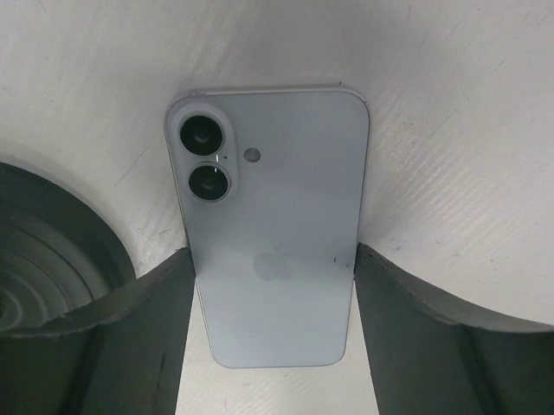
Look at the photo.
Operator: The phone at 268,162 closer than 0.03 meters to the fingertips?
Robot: No.
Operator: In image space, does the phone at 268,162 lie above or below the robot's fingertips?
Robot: Above.
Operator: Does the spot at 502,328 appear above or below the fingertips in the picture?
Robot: Below.
